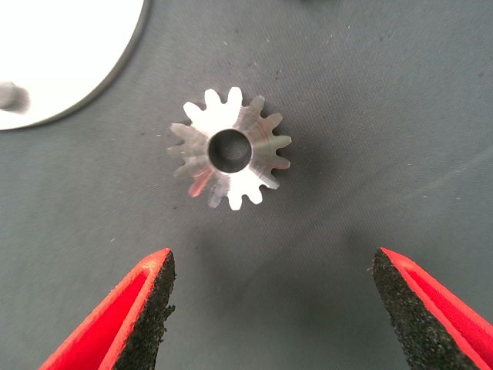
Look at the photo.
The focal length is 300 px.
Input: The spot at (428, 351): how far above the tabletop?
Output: 0.072 meters
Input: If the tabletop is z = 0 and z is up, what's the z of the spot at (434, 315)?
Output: 0.071 meters
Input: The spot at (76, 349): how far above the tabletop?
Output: 0.075 meters
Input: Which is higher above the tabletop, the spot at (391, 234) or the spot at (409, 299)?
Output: The spot at (409, 299)
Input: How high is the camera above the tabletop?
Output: 0.127 meters
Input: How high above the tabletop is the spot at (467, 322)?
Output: 0.071 meters
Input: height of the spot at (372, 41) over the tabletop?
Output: 0.000 meters
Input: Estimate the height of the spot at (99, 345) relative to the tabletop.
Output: 0.072 meters
